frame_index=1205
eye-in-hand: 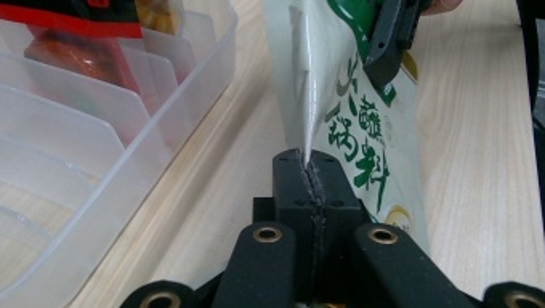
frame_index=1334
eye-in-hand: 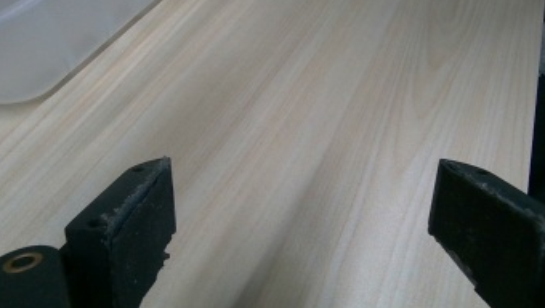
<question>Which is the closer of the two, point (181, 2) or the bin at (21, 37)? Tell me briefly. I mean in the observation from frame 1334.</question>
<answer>Looks like the bin at (21, 37).</answer>
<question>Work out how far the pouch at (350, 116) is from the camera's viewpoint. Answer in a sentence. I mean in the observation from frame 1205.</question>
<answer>The camera is 14.3 cm from the pouch at (350, 116).</answer>
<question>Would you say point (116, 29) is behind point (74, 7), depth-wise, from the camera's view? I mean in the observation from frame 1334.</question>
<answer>Yes</answer>
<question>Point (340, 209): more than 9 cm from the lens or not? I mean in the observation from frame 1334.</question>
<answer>Yes</answer>
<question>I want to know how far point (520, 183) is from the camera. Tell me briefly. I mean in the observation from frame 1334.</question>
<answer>About 18.2 cm from the camera.</answer>
